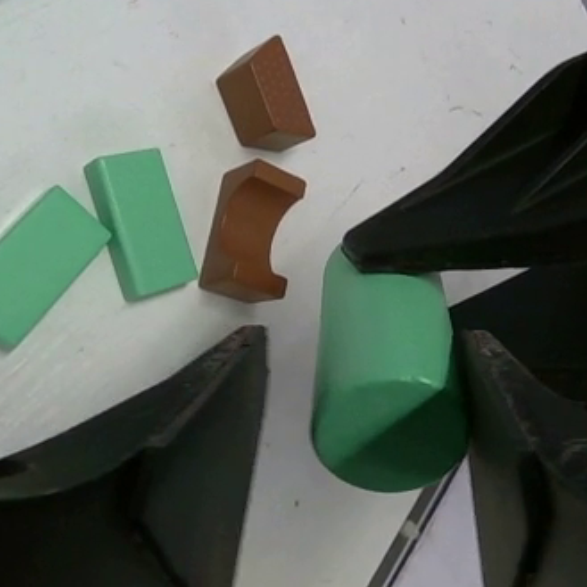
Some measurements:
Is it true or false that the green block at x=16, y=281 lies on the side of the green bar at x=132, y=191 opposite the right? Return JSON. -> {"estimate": "true"}
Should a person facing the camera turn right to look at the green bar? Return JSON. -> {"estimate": "yes"}
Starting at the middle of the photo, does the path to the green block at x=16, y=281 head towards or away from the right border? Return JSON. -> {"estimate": "away from"}
